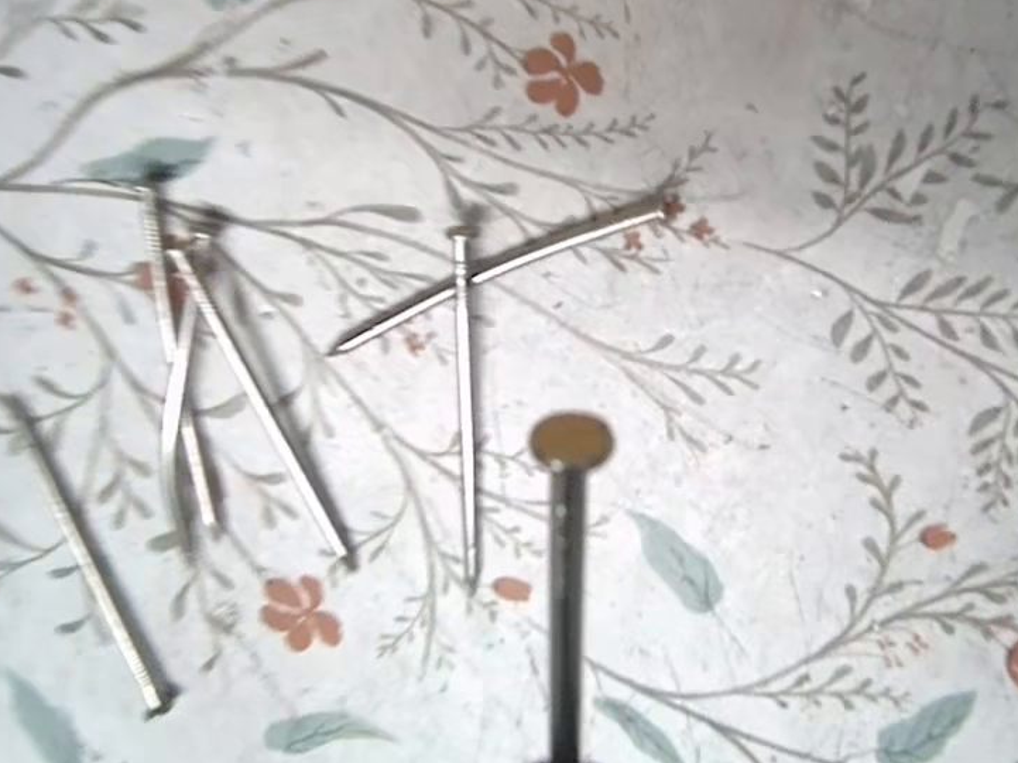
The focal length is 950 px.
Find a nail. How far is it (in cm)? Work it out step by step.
Position in the image: (68, 513)
Endpoints: (14, 395), (164, 712)
Apparent span = sqrt((164 - 14)^2 + (712 - 395)^2) = 351 px
Actual span: about 7.5 cm
Distance = focal length * actual span / apparent span = 950 * 7.5 / 351 = 20.3 cm
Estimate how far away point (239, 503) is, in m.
0.204
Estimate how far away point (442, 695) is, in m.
0.209
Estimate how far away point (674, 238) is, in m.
0.180
